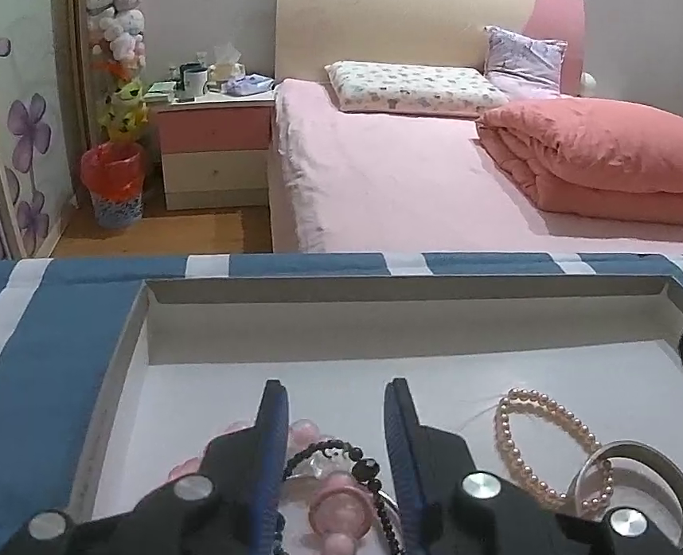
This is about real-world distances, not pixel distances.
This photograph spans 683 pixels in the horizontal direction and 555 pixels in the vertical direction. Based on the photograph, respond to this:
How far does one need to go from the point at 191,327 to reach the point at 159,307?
0.75 inches

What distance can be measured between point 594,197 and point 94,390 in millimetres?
1183

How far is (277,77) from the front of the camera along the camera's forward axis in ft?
6.311

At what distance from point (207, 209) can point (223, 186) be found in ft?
0.400

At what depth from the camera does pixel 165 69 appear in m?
1.886

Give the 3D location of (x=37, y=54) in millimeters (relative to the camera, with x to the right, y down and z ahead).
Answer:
(-1102, -810, 1392)

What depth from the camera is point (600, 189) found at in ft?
3.535

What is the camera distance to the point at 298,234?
1030mm

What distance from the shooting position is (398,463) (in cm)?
9.2

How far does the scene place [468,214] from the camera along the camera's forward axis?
109.0cm

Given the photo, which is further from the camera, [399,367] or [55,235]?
[55,235]

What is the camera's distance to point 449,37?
6.318 ft

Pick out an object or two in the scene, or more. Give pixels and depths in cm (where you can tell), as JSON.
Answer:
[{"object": "pink bead bracelet", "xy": [333, 521]}, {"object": "shallow white rectangular tray", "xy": [146, 313], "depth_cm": 23.0}]

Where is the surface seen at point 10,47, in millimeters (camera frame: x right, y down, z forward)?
(-1068, -743, 1184)

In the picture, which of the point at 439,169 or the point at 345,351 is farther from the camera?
the point at 439,169

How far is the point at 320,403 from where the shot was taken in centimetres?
21.9

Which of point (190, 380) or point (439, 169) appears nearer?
point (190, 380)

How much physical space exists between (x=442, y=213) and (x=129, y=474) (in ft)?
3.235
